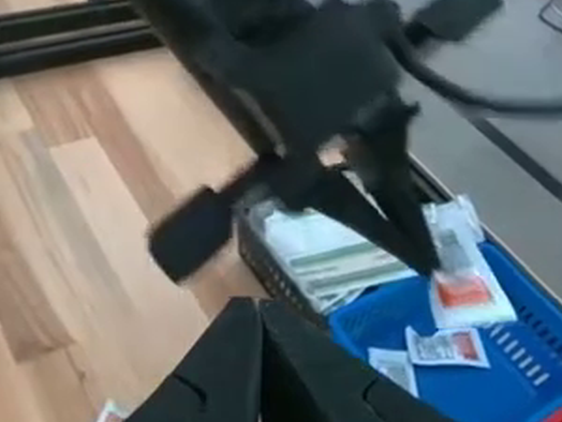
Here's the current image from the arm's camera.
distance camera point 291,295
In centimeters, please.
Its depth is about 41.4 centimeters.
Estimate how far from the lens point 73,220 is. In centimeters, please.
Roughly 45.6 centimeters.
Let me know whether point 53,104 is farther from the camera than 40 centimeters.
Yes.
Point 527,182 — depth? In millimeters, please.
It's about 2097 millimeters away.
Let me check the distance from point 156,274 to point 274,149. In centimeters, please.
~20.7 centimeters
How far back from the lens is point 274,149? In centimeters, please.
26.9 centimeters from the camera.
